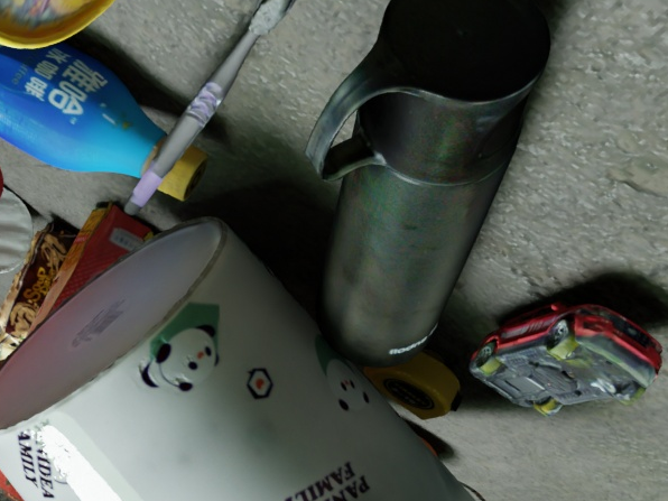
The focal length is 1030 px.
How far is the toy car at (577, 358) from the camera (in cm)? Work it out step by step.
Edge pixels: (470, 373), (656, 340)
Physical size ≈ 9.7 cm
Apparent size = √((656 - 470)² + (373 - 340)²) = 189 px
Distance from the camera = focal length · physical size / apparent size = 1030 · 9.7 / 189 = 52.9 cm
